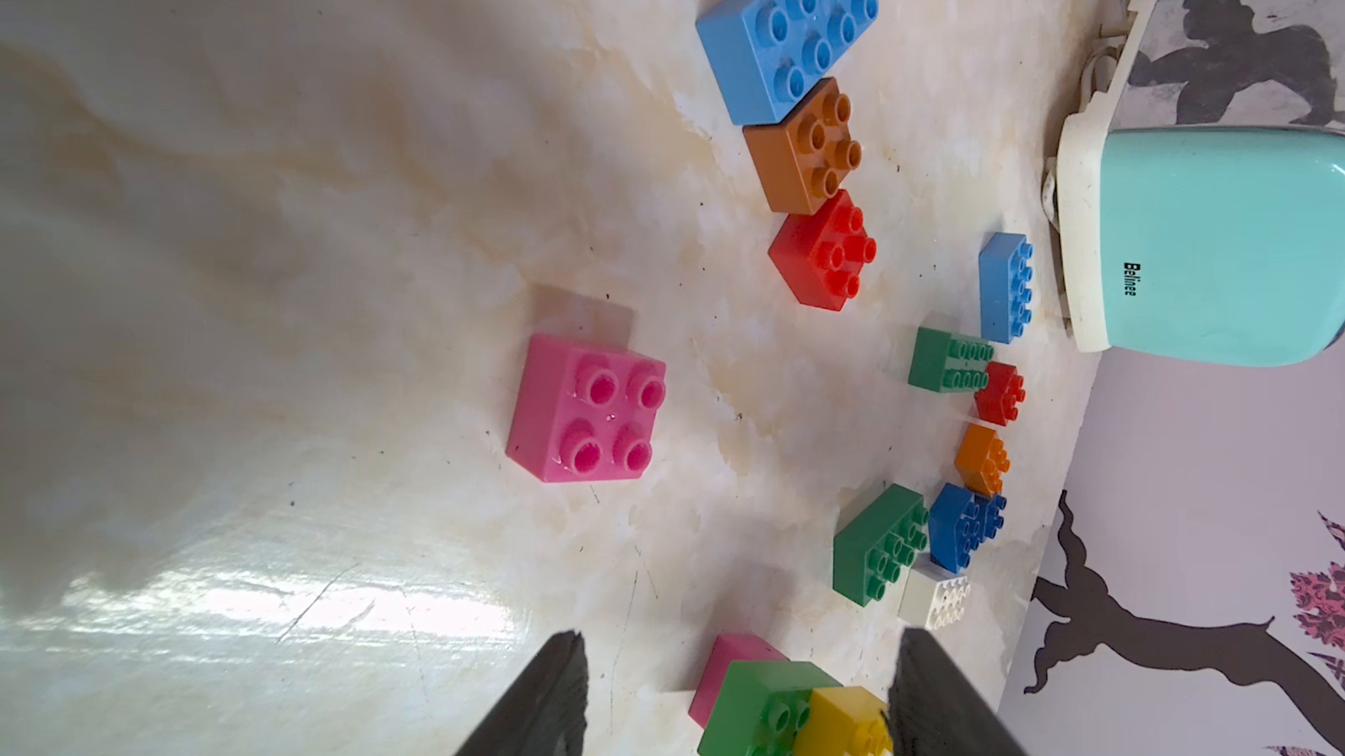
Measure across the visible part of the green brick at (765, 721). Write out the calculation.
Physical size ≈ 3.2 cm
Edges: (719, 694), (794, 738)
Apparent size = √((794 − 719)² + (738 − 694)²) = 87 px
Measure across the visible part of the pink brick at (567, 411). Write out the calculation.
Physical size ≈ 3.5 cm
Edges: (516, 401), (652, 430)
Apparent size = √((652 − 516)² + (430 − 401)²) = 139 px
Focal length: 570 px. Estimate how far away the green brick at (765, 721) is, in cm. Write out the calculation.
Distance = focal length × physical size ÷ apparent size = 570 × 3.2 ÷ 87 = 21.0 cm
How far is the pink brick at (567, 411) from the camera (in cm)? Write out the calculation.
Distance = focal length × physical size ÷ apparent size = 570 × 3.5 ÷ 139 = 14.4 cm
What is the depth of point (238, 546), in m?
0.108
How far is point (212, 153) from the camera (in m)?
0.095
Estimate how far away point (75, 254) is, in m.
0.086
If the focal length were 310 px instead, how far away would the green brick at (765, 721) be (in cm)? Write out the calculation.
Distance = focal length × physical size ÷ apparent size = 310 × 3.2 ÷ 87 = 11.4 cm
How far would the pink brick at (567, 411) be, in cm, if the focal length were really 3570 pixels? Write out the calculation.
Distance = focal length × physical size ÷ apparent size = 3570 × 3.5 ÷ 139 = 89.9 cm
